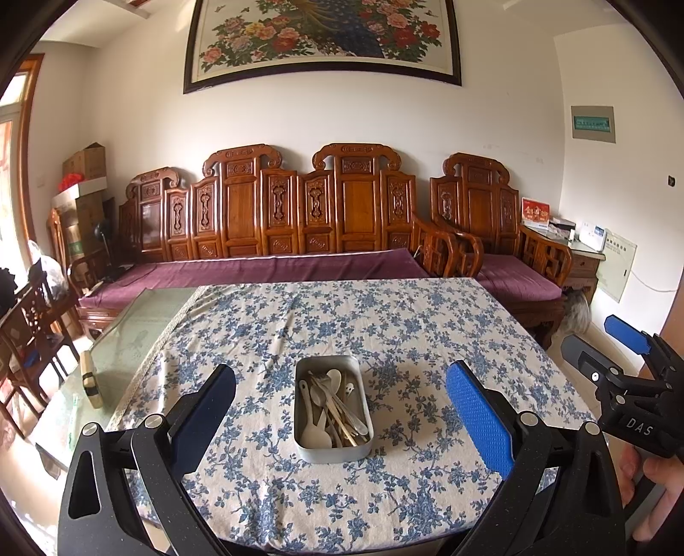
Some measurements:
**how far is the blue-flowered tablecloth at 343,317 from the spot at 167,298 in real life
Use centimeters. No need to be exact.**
Straight line: 66 centimeters.

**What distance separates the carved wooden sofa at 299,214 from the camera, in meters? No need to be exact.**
Close to 1.47 meters.

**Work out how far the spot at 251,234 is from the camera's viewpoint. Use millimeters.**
Depth: 1489 millimeters.

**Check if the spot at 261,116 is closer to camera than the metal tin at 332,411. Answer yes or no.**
No

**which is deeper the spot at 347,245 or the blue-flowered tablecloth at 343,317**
That would be the spot at 347,245.

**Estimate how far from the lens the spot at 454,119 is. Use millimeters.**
About 1315 millimeters.

